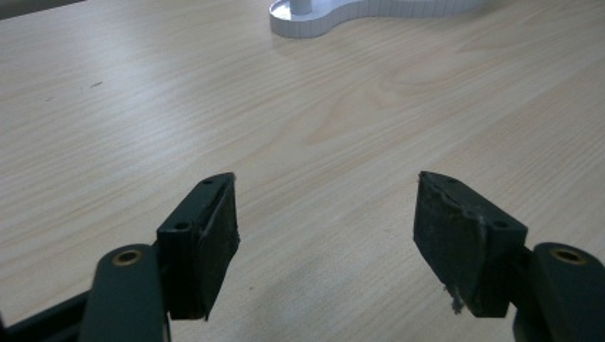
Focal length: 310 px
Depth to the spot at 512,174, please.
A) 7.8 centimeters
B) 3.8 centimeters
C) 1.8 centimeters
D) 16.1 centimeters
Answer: D
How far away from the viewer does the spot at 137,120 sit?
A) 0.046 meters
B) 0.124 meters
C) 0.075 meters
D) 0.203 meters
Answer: D
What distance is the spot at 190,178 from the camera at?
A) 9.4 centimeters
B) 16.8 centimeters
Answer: B
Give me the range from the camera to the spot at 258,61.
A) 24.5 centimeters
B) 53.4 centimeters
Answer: A
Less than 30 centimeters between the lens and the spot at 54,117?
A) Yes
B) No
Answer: A
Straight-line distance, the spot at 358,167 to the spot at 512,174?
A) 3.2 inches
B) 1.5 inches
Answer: A
